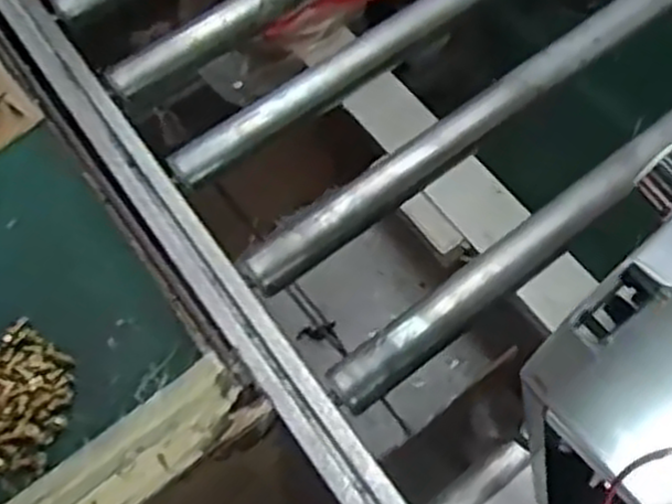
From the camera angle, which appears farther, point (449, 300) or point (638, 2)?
point (638, 2)

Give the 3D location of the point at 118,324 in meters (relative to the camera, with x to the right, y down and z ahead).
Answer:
(-0.184, 0.063, 0.780)

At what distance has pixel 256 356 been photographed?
74.9 cm

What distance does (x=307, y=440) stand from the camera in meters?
0.71

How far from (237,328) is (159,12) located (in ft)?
1.84

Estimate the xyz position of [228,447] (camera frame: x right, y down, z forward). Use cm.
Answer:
(-8.4, 16.3, 72.6)

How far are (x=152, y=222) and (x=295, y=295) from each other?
0.59 m

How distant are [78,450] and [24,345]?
111 mm

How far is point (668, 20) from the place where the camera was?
2.843ft

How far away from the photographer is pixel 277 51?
1252mm

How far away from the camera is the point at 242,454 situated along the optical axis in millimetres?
750

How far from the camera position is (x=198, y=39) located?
97.5 cm

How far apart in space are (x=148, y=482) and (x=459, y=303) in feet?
0.96

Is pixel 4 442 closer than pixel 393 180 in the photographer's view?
Yes

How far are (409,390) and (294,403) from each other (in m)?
0.65

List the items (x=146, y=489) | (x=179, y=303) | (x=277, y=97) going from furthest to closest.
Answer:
(x=277, y=97) > (x=179, y=303) > (x=146, y=489)

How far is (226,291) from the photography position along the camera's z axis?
80.1 cm

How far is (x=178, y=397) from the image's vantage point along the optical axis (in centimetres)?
73.4

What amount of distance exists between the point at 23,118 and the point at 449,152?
1.427 ft

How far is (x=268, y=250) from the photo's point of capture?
812 mm

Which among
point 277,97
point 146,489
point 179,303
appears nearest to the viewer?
point 146,489

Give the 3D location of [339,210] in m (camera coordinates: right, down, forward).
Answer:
(0.007, -0.042, 0.816)
